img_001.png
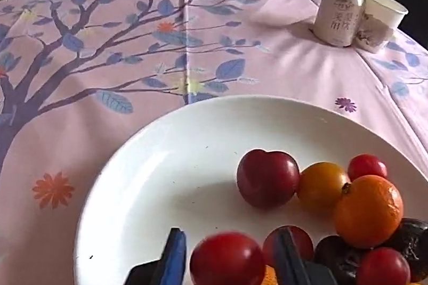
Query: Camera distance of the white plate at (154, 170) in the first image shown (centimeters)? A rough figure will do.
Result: 22 cm
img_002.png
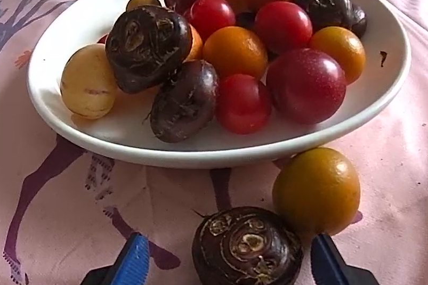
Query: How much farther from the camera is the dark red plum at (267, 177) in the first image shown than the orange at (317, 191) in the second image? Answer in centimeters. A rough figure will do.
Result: 9 cm
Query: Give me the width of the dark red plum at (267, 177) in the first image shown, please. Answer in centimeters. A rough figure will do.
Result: 4 cm
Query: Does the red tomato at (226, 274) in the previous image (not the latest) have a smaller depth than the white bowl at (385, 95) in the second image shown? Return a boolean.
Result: true
